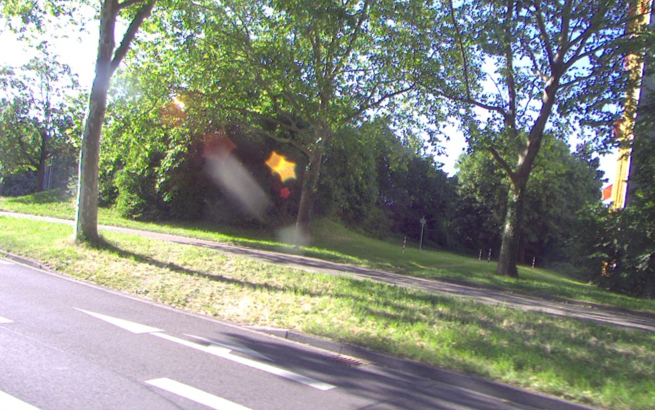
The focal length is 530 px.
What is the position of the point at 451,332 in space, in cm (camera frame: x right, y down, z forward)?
(206, 203, 860)

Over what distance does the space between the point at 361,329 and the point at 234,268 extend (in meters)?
6.52

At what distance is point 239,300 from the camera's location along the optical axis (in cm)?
1045

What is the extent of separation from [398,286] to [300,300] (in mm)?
3040

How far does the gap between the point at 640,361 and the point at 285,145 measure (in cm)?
2398

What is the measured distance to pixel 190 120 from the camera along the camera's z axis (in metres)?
22.7

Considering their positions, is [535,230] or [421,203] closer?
[535,230]

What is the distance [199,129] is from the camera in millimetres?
26154

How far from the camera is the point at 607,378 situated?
6.48m

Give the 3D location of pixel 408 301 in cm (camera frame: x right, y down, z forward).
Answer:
(166, 190, 1064)

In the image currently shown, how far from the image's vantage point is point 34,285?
1022cm

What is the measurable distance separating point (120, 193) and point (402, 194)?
34.6 m

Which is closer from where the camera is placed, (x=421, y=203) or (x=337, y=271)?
(x=337, y=271)

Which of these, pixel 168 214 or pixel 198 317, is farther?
pixel 168 214

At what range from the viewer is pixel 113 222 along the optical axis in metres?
28.0

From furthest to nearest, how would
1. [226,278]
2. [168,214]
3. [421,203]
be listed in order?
[421,203]
[168,214]
[226,278]

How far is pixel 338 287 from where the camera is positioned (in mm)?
11821

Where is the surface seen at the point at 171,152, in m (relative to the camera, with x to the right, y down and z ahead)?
(-7.74, -2.46, 27.15)

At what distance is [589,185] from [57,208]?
4330 centimetres

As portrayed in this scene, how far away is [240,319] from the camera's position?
906cm

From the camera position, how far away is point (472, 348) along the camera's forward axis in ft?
24.9

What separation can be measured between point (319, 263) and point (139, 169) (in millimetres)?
16392

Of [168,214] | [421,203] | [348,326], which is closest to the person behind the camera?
[348,326]
